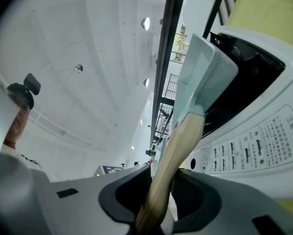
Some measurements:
<question>Checking: how far is pixel column 144, row 75 from my camera right now?</question>
<answer>6.64 meters.</answer>
<question>Find the depth of pixel column 147, row 119.</question>
<answer>6.38 meters.</answer>
<question>Say the depth of pixel column 120, row 59.</question>
<answer>4.35 meters.</answer>
<question>Looking at this photo, is pixel column 179, row 44 farther from the camera than pixel column 190, row 145?</question>
<answer>Yes.</answer>
<question>what is distance of pixel column 92, row 97 to the camera</question>
<answer>3.45 meters.</answer>
<question>Camera distance of pixel column 216, row 127?</question>
<answer>0.11 meters.</answer>
<question>How far is it from pixel column 190, row 145 over to pixel column 179, row 44?</question>
<answer>7.85 meters.</answer>
